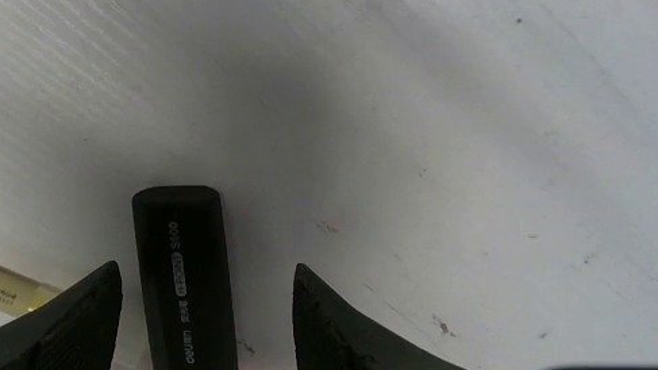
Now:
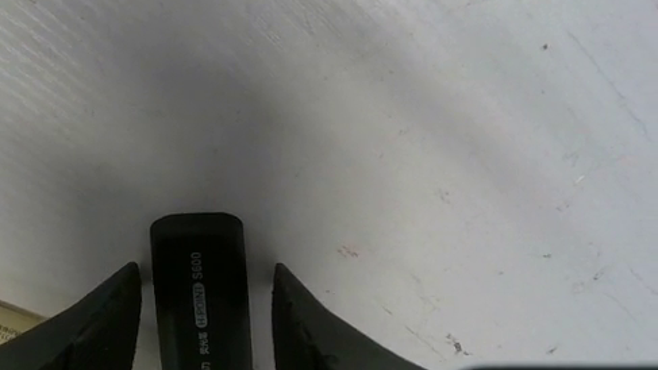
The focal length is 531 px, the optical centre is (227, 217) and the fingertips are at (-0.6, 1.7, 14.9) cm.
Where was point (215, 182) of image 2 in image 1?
[194, 155]
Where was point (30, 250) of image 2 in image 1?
[24, 218]
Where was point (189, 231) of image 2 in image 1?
[169, 202]
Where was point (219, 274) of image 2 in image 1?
[199, 247]
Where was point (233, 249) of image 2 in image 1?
[212, 221]
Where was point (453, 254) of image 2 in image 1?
[436, 233]
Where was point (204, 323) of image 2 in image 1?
[184, 292]
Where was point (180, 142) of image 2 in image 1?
[160, 116]
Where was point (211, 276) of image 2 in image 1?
[189, 246]
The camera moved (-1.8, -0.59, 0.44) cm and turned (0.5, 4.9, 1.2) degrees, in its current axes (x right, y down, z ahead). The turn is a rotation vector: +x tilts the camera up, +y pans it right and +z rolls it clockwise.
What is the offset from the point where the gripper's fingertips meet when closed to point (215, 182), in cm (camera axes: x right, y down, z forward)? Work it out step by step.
In image 1: (194, 155)
Lens distortion: small
Corrected for the turn = (194, 155) rotated by (-0.5, -4.9, -1.2) degrees = (147, 160)
Parallax in x = 147 - 215 = -68 px
Pixels from centre = 147 - 227 = -80 px
Depth = (focal length * move right - pixels from centre * move ahead) / parallax = (531 * (-1.8) - (-80) * 0.44) / (-68) = (-955.8 - (-35.2)) / (-68) = -920.6 / (-68) = 13.5 cm
Right of the camera = (x - centre x) * depth / focal length = (215 - 227) * 13.5 / 531 = -0.3 cm
Down from the camera = (y - centre y) * depth / focal length = (182 - 217) * 13.5 / 531 = -0.9 cm
From the fingertips = (right, down, depth) - fingertips = (-0.3, -0.9, 13.5) - (-0.6, 1.7, 14.9) = (0.3, -2.6, -1.4) cm
Between the fingers? no
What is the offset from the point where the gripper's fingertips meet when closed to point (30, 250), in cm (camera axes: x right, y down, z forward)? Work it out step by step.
In image 1: (24, 218)
Lens distortion: small
Corrected for the turn = (24, 218) rotated by (-0.5, -4.9, -1.2) degrees = (-30, 228)
Parallax in x = -30 - 30 = -60 px
Pixels from centre = -30 - 227 = -257 px
Depth = (focal length * move right - pixels from centre * move ahead) / parallax = (531 * (-1.8) - (-257) * 0.44) / (-60) = (-955.8 - (-113.08)) / (-60) = -842.72 / (-60) = 14.0 cm
Right of the camera = (x - centre x) * depth / focal length = (30 - 227) * 14.0 / 531 = -5.2 cm
Down from the camera = (y - centre y) * depth / focal length = (250 - 217) * 14.0 / 531 = 0.9 cm
From the fingertips = (right, down, depth) - fingertips = (-5.2, 0.9, 14.0) - (-0.6, 1.7, 14.9) = (-4.6, -0.8, -0.9) cm
Between the fingers? maybe
